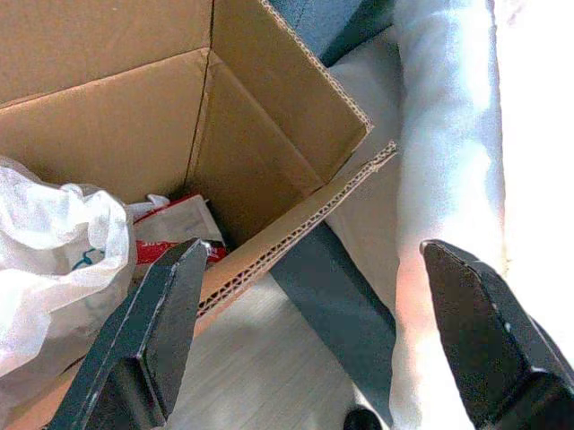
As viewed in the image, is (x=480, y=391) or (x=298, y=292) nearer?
(x=480, y=391)

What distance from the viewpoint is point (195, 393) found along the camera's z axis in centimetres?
54.8

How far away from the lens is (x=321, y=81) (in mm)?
282

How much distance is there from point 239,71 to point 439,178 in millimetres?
215

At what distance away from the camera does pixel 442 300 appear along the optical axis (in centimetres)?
9.8

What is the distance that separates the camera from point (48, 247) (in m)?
0.21

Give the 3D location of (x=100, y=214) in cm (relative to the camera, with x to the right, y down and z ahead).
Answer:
(-12.3, 0.2, 24.0)

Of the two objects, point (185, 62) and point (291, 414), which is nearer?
point (185, 62)

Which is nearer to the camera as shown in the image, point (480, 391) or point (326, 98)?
point (480, 391)

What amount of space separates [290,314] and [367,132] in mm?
457

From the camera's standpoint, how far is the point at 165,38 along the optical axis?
30.4cm

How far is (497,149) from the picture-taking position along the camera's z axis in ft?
0.67

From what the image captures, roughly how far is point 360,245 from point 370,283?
0.170ft

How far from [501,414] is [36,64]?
31.1 cm

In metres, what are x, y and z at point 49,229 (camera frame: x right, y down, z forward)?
(-0.141, 0.011, 0.216)

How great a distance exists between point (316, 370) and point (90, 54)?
0.56 metres

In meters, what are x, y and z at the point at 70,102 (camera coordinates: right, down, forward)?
(-0.174, -0.087, 0.291)

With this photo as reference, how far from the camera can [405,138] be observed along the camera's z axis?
27.1 centimetres

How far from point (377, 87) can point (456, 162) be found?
0.18 metres

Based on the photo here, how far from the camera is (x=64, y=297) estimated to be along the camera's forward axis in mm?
203

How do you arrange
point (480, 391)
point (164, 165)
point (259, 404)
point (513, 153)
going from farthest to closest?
point (259, 404) → point (164, 165) → point (513, 153) → point (480, 391)

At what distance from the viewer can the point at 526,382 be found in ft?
0.21

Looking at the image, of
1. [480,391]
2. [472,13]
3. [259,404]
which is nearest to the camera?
[480,391]
